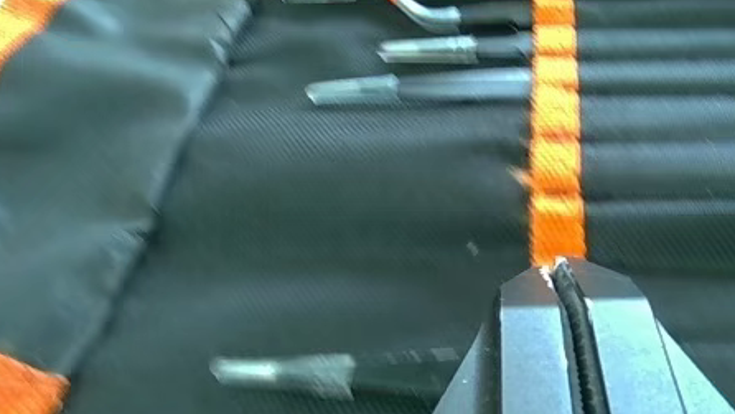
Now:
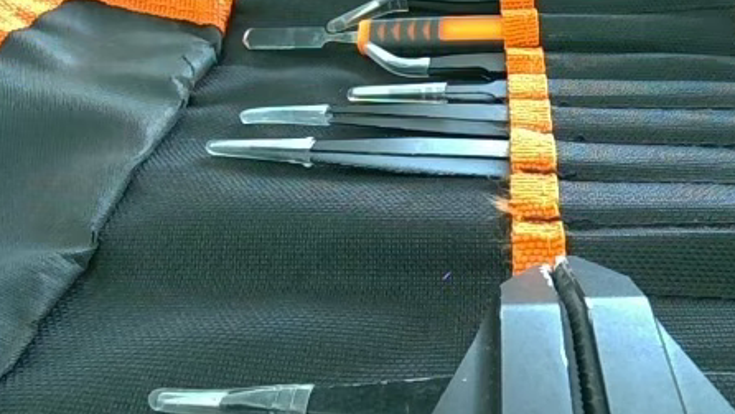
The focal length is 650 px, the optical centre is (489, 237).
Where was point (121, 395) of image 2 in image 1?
[191, 362]
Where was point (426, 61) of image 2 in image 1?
[455, 14]
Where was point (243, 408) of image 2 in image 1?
[292, 376]
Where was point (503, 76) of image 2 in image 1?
[531, 29]
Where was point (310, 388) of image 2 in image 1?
[350, 360]
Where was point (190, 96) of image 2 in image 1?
[228, 57]
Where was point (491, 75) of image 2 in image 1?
[519, 26]
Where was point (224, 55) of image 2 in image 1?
[259, 7]
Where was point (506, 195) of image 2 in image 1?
[527, 165]
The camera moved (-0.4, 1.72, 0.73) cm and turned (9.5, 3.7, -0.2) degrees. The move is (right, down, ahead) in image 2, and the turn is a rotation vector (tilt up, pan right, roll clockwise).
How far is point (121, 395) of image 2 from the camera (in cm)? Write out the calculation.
In image 1: (191, 362)
Lens distortion: small
With the camera's turn undone = (191, 362) rotated by (-9.5, -3.7, 0.2) degrees = (122, 484)
Shift in y = 484 − 395 = 89 px
Pixels from centre = 484 − 237 = 247 px
Depth = (focal length × move down − pixels from centre × move ahead) ÷ shift = (650 × 1.72 − 247 × 0.73) ÷ 89 = (1118 − 180.31) ÷ 89 = 937.69 ÷ 89 = 10.5 cm
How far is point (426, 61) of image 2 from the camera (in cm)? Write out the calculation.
In image 1: (455, 14)
Lens distortion: small
With the camera's turn undone = (455, 14) rotated by (-9.5, -3.7, 0.2) degrees = (415, 128)
Shift in y = 128 − 61 = 67 px
Pixels from centre = 128 − 237 = -109 px
Depth = (focal length × move down − pixels from centre × move ahead) ÷ shift = (650 × 1.72 − (-109) × 0.73) ÷ 67 = (1118 − (-79.57)) ÷ 67 = 1197.57 ÷ 67 = 17.9 cm
